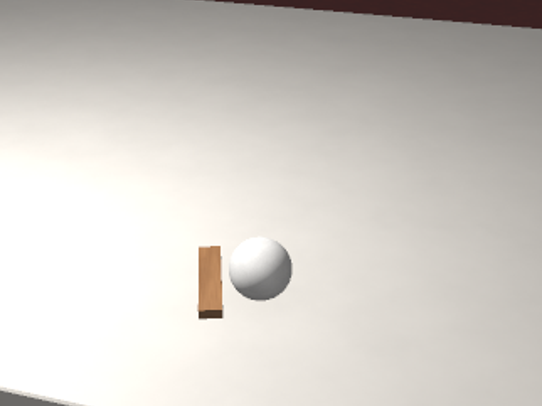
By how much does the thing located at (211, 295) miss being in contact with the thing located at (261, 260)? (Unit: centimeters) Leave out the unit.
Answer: 1.1
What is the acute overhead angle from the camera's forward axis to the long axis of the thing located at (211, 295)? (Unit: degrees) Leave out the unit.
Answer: 4
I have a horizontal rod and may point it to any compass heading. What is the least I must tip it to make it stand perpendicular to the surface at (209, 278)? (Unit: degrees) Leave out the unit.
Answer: 90
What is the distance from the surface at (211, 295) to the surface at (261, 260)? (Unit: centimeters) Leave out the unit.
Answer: 5.9
